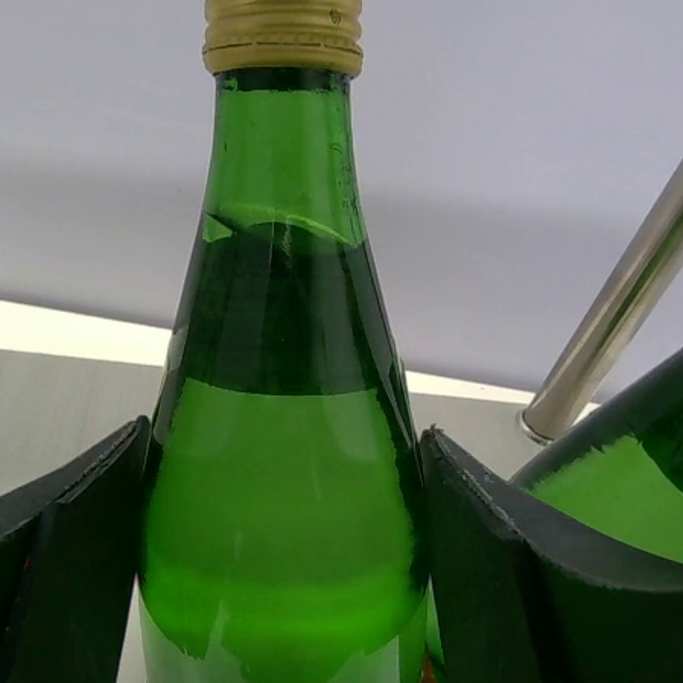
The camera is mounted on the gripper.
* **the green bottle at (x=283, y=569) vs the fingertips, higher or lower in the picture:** lower
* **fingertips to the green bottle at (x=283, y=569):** 48 mm
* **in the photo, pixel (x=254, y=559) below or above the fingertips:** below
